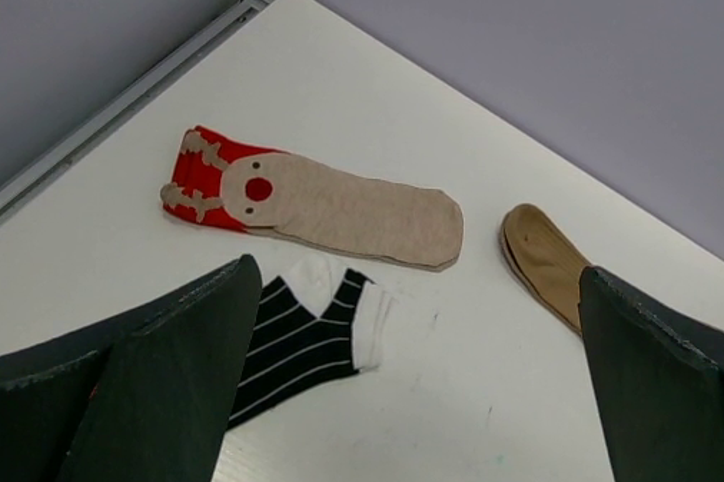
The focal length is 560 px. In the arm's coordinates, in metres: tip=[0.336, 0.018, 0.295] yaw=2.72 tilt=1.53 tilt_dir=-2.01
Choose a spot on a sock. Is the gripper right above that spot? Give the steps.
Sock: pixel (231, 185)
Spot straight below the gripper: (249, 474)
Gap right in the picture ≈ -0.061 m
Gap up in the picture ≈ 0.202 m
Picture right, in the arm's axes = (cos(yaw), sin(yaw)) = (cos(2.72), sin(2.72)) = (-0.912, 0.409)
Picture up, in the arm's axes = (-sin(yaw), cos(yaw)) = (-0.409, -0.912)
Move = gap right · picture right + gap up · picture up = -0.061 · (-0.912, 0.409) + 0.202 · (-0.409, -0.912) = (-0.027, -0.209) m
Goal = tip + move = (0.336, 0.018) + (-0.027, -0.209) = (0.309, -0.191) m
Distance to move = √((-0.027)² + (-0.209)²) = 0.211 m
Lined up (within 0.02 m)? 0.211 ≥ 0.02, so no
